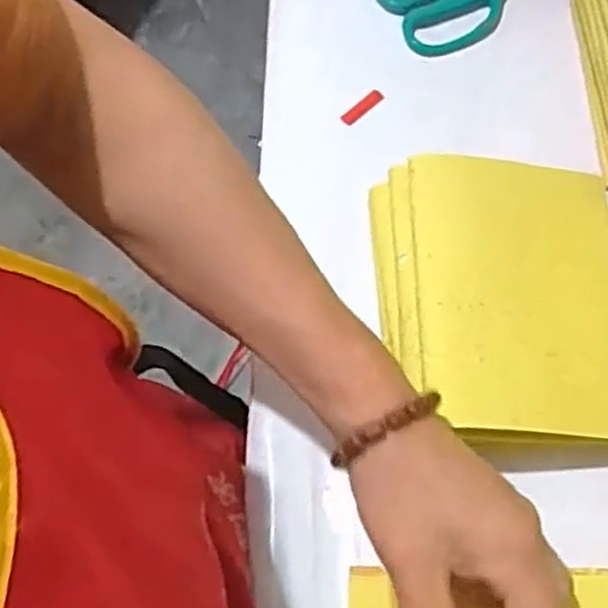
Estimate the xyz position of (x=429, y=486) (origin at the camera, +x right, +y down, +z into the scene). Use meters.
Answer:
(0.048, 0.069, 0.306)

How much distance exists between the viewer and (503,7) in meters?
0.552

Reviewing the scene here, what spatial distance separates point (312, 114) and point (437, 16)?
0.164 meters

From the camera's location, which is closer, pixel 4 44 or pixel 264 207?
pixel 4 44

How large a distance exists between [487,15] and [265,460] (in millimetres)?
342

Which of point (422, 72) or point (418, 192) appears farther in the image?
point (422, 72)

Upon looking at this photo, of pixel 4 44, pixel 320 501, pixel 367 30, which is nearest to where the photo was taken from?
pixel 4 44

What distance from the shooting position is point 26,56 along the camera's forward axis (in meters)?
0.260

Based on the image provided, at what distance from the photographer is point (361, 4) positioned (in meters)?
0.619

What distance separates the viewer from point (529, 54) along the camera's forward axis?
0.614 meters

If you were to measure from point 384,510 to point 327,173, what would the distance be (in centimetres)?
43.7

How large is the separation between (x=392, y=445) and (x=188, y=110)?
15.6 cm

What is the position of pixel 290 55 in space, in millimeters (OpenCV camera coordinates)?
(-10, -202, 649)

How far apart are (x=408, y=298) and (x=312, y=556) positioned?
0.445 feet

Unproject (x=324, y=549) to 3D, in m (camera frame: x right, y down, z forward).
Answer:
(0.011, 0.121, 0.407)

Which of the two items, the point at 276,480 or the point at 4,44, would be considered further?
the point at 276,480

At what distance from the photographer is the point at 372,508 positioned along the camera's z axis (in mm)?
313

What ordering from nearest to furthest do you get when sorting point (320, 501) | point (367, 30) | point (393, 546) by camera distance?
1. point (393, 546)
2. point (320, 501)
3. point (367, 30)

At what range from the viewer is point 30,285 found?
0.231 m

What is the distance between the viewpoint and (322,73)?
0.660 metres

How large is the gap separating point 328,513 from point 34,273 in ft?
0.759

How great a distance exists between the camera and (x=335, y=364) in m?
0.322

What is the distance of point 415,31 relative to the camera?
1.762 ft
